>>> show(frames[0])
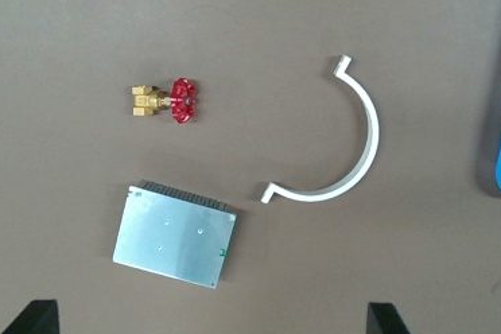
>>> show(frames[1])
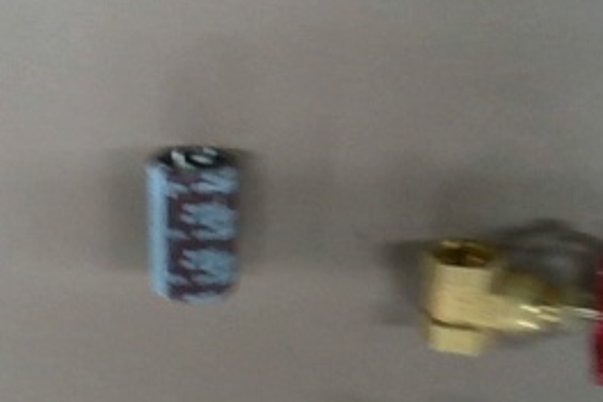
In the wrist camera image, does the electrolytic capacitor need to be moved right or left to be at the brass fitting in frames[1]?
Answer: right
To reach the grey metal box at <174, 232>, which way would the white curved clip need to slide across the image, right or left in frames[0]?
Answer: left
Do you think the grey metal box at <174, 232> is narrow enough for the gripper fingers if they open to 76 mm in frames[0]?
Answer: No.
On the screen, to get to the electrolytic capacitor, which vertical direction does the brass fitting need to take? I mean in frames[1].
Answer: up
